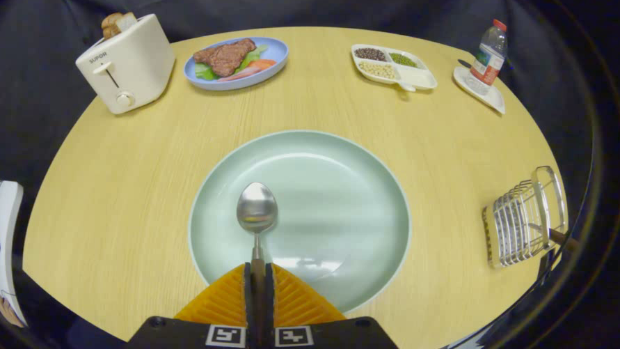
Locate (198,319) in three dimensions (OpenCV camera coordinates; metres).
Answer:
(-0.044, 0.074, 0.068)

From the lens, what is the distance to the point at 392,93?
1.107 feet

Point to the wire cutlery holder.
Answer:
(522, 216)

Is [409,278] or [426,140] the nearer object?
[409,278]

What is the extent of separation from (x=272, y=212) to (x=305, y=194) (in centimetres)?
4.4

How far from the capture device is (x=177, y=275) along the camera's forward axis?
17.2cm

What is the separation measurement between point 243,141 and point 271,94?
11.4 cm

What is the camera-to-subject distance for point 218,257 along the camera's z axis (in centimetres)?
18.1

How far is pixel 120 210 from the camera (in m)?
0.204

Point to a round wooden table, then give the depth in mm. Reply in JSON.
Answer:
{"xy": [129, 193], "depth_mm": 219}

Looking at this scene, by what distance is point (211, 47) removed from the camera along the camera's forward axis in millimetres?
358

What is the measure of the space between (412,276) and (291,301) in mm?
151

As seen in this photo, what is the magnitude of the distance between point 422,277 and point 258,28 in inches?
33.11

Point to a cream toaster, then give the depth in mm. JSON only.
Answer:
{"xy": [127, 64], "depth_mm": 215}

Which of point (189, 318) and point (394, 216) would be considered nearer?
point (189, 318)

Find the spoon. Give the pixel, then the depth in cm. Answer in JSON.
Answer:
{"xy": [257, 212], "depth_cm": 19.2}

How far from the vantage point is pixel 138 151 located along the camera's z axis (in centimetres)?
25.8

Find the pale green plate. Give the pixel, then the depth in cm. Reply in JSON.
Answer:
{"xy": [360, 193], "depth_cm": 22.6}

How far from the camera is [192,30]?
0.536 meters

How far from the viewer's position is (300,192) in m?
0.226

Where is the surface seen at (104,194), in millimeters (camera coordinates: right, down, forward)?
(-281, 35, 213)

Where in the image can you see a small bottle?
[490,52]

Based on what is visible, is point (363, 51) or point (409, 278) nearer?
point (409, 278)
